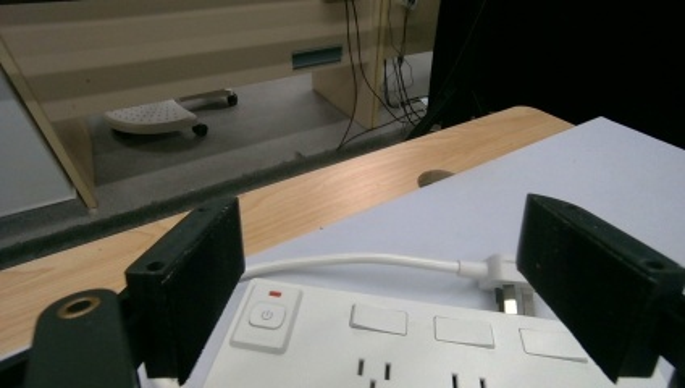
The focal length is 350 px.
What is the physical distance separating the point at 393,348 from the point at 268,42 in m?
1.26

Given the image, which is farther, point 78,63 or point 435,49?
point 435,49

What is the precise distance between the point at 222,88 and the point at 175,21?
250mm

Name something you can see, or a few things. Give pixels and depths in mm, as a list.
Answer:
- white plug (504, 280): 202 mm
- switch button (267, 316): 183 mm

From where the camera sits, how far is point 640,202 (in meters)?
0.30

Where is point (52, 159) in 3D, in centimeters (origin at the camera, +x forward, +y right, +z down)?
(106.9, -89.4, -10.8)

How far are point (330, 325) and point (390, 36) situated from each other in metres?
1.45

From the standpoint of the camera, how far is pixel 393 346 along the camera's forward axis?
0.17 metres

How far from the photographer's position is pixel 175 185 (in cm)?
136.5

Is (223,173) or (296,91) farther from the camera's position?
(296,91)

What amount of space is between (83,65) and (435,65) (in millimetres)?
1148

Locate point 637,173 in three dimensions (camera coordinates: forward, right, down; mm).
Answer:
(338, 286, -20)

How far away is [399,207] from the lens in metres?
0.29

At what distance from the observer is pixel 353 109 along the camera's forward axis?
171.9 cm

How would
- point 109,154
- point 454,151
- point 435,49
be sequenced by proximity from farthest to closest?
point 109,154 → point 435,49 → point 454,151

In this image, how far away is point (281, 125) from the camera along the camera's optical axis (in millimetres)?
1751

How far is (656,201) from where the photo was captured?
1.005 ft

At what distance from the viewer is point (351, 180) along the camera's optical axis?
359 mm
